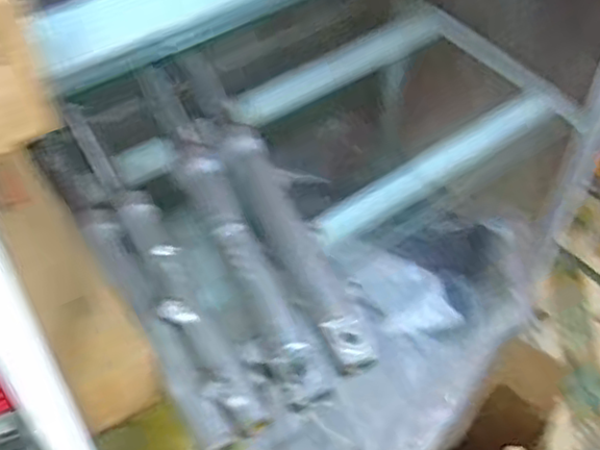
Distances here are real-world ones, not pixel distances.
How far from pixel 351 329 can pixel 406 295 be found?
39.3 cm

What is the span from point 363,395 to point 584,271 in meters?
0.595

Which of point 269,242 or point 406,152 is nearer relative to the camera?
point 269,242

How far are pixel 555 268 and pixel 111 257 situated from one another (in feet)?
2.926

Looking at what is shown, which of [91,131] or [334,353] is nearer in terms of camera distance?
[334,353]

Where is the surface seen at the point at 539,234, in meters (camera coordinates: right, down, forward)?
(0.357, 0.015, 1.069)

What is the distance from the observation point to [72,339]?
2.004 ft

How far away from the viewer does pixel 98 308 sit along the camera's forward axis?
0.616 m

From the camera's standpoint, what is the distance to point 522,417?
0.446 metres

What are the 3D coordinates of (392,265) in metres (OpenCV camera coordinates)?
(0.133, 0.058, 1.046)

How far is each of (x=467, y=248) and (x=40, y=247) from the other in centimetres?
61.8

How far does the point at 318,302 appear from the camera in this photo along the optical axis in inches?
28.00

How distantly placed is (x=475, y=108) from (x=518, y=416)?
0.674m

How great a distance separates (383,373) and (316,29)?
19.87 inches

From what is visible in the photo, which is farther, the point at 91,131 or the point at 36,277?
the point at 91,131

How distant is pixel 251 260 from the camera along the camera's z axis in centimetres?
71.9

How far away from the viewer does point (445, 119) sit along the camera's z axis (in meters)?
1.086

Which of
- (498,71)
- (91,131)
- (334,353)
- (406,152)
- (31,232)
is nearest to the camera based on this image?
(31,232)

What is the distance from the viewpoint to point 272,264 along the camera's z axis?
2.378 feet

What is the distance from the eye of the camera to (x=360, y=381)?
0.984 meters

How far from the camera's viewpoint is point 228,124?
0.843 metres

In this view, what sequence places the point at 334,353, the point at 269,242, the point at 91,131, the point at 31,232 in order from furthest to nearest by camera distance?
the point at 91,131 → the point at 269,242 → the point at 334,353 → the point at 31,232

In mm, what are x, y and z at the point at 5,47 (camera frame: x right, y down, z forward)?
(-131, -79, 332)
